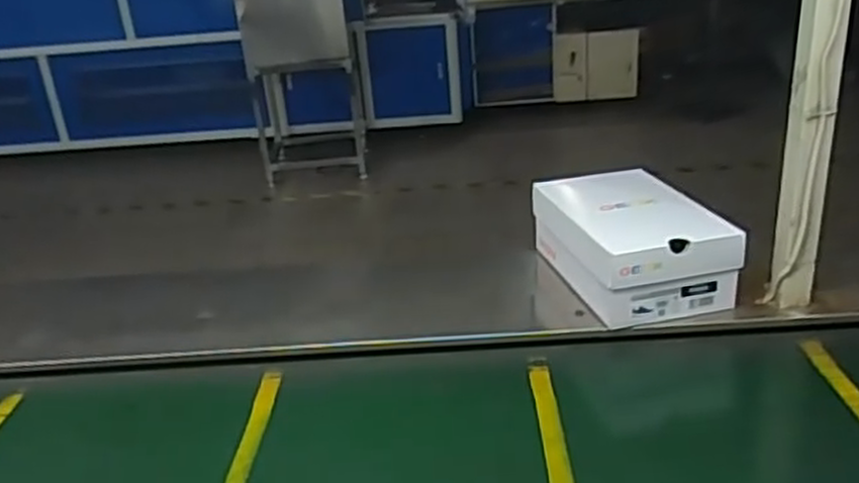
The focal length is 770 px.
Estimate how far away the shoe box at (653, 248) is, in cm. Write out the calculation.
Edge pixels: (535, 242), (747, 242)
Actual size ≈ 31.3 cm
Size in pixels = 747 - 535 = 212 px
Distance = focal length × actual size / size in pixels = 770 × 31.3 / 212 = 113.7 cm
